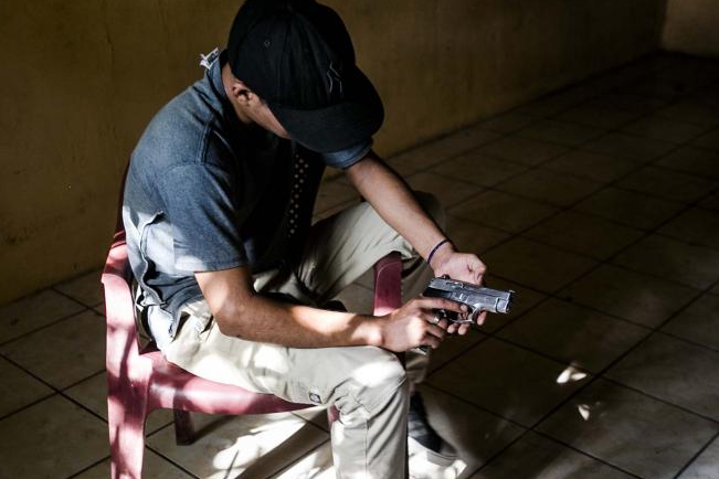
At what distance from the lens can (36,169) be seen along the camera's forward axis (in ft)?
9.32

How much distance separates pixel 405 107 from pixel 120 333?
2763 millimetres

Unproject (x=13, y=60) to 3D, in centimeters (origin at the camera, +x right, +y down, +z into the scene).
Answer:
(-106, -55, 267)

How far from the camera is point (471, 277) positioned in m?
1.88

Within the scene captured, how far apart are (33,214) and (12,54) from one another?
0.53 meters

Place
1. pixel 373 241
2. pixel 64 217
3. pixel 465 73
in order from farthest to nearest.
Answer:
pixel 465 73 → pixel 64 217 → pixel 373 241

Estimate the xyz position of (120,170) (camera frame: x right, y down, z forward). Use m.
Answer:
(-0.84, -0.24, 3.10)

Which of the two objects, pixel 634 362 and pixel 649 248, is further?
pixel 649 248

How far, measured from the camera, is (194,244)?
1.54 metres

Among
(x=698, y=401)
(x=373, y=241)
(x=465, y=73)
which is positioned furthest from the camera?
(x=465, y=73)

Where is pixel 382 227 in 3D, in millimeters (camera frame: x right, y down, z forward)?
(51, -26, 1986)

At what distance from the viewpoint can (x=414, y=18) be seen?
13.5 ft

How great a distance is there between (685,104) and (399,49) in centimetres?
184

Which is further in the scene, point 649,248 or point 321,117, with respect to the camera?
point 649,248

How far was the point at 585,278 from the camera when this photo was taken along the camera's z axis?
3.11 metres

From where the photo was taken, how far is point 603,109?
4.92 meters

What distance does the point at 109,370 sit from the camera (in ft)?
5.60

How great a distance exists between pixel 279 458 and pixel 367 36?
2.22m

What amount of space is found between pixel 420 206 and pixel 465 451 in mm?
677

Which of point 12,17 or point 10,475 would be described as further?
point 12,17

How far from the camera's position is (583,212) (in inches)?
143

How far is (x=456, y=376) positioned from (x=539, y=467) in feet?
1.35

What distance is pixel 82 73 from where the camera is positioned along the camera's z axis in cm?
287
